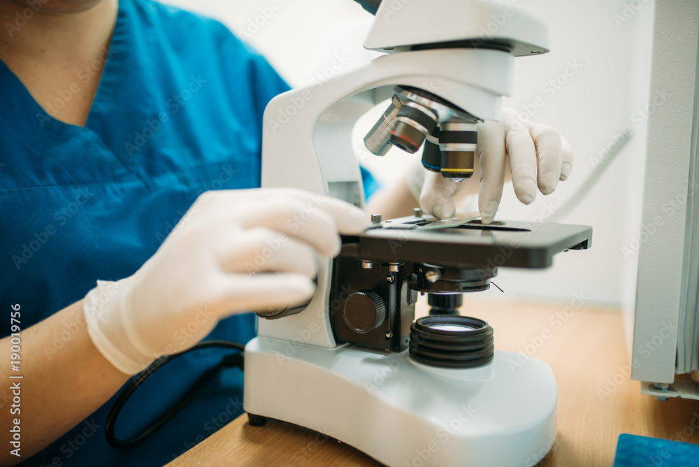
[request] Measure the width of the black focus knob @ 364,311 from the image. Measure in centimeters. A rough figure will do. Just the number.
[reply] 3
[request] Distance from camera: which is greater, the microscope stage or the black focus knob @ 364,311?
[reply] black focus knob
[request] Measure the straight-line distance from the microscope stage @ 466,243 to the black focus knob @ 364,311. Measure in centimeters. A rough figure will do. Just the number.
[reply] 10
